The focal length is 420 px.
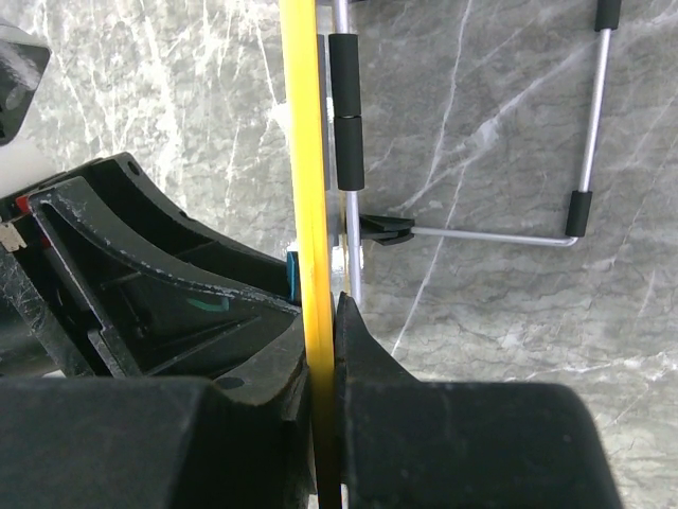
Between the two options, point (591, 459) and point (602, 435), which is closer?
point (591, 459)

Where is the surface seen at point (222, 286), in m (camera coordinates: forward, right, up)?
(0.167, -0.050, -0.014)

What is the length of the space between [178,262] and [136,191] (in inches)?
1.86

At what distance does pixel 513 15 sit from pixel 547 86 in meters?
0.043

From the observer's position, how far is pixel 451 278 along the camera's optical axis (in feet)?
0.951

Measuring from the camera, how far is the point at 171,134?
36.7cm

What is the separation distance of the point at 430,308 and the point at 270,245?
5.63 inches

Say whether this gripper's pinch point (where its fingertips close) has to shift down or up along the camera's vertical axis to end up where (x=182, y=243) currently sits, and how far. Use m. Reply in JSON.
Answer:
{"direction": "up", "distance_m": 0.023}

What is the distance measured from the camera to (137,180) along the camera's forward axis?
0.189 meters

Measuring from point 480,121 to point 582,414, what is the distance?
0.245 m

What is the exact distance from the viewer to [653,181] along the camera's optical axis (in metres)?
0.222

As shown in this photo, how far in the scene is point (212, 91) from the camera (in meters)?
0.333

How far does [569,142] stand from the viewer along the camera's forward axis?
0.766ft

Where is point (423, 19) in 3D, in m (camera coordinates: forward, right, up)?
(0.248, 0.046, 0.140)

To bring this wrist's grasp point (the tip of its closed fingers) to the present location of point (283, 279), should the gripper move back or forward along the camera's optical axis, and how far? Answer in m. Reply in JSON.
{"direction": "forward", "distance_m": 0.061}

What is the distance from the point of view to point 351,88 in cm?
13.3

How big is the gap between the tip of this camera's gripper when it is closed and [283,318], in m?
0.040

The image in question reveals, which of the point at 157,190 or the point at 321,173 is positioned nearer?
the point at 321,173

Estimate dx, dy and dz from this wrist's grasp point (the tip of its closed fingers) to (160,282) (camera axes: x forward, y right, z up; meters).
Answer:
(0.013, -0.068, 0.007)

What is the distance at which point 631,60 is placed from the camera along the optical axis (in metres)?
0.210

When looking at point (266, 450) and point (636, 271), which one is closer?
point (266, 450)

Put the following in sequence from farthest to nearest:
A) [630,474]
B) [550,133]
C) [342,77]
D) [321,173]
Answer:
[630,474] → [550,133] → [342,77] → [321,173]

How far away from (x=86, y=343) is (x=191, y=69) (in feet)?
0.846

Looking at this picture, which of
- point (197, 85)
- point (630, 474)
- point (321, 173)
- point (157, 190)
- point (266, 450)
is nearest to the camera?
point (266, 450)

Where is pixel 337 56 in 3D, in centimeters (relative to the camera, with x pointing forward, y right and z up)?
(13.0, -0.3, 6.1)

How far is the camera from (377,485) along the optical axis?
2.9cm

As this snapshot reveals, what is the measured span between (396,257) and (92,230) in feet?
0.673
